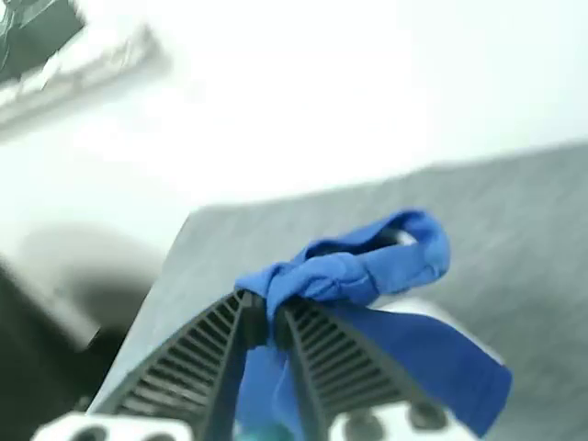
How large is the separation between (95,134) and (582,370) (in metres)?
0.61

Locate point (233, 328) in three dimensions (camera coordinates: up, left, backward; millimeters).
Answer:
(-27, 15, -106)

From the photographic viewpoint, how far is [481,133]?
461 millimetres

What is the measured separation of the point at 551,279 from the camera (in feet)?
1.16

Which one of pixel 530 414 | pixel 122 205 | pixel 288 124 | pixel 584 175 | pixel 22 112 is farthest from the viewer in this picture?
pixel 122 205

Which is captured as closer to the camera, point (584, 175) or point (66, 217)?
point (584, 175)

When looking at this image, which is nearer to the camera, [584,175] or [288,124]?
[584,175]

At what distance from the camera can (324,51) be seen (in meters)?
0.43

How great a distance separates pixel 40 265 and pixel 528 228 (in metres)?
0.94

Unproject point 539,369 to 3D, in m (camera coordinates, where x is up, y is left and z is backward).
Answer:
(-0.112, -0.187, -0.314)

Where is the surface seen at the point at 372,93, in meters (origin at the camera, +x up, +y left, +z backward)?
(0.139, -0.087, -0.450)

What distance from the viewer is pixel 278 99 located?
48.1 cm

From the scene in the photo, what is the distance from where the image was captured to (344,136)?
50.0 centimetres

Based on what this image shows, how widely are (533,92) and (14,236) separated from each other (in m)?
0.93

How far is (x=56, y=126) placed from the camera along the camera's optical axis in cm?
58.6

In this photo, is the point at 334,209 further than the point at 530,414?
Yes

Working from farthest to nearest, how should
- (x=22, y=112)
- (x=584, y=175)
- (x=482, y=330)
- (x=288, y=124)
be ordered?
(x=22, y=112) → (x=288, y=124) → (x=584, y=175) → (x=482, y=330)

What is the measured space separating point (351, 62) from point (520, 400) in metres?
0.34

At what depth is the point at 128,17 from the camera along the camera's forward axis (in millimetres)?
437

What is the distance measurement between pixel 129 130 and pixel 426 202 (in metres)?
0.40

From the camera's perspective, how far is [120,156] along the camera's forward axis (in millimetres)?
608

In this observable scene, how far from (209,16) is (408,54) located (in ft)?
0.66

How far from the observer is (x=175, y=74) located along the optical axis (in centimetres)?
48.2
